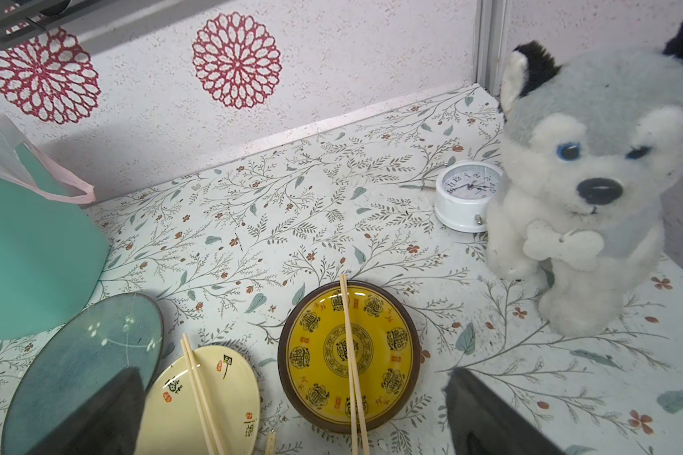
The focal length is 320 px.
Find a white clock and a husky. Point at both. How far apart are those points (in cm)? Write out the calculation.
White clock: pixel (466, 195), depth ≈ 40.7 cm
Husky: pixel (598, 151), depth ≈ 21.8 cm
Offset in the image plane ≈ 2.4 cm
Depth offset = 40.7 - 21.8 = 18.9 cm
Total distance = √(offset in the image plane² + depth offset²) = √(2.4² + 18.9²) = 19.1 cm
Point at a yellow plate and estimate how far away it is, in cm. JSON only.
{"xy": [386, 347], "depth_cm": 34.1}
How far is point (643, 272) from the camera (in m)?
0.274
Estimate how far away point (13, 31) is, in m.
0.499
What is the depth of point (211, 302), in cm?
45.8
